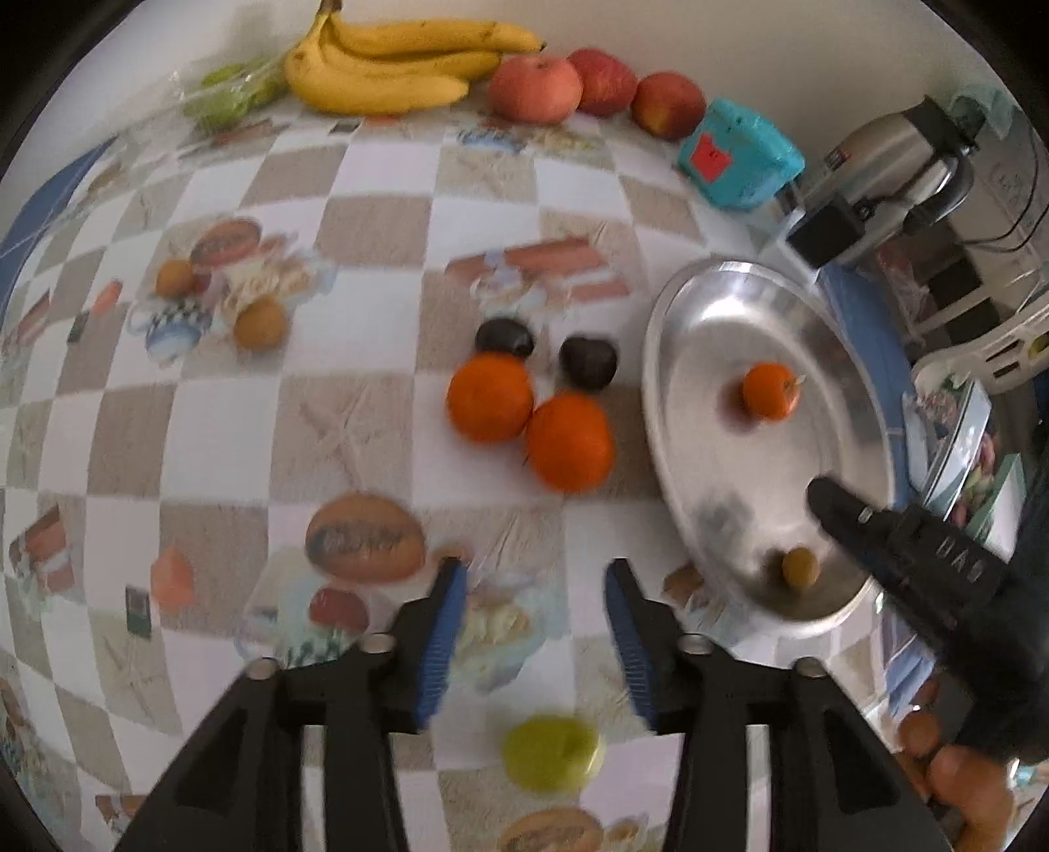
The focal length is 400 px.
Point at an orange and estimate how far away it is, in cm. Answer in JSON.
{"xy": [490, 400], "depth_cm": 15.5}
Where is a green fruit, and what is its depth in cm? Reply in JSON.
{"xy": [551, 752], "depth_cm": 11.9}
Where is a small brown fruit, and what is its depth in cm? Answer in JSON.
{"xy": [260, 329], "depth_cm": 14.7}
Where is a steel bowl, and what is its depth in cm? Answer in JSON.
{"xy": [733, 474], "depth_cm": 21.3}
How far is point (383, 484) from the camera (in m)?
0.166
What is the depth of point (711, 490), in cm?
20.6
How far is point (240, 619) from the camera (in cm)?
13.4
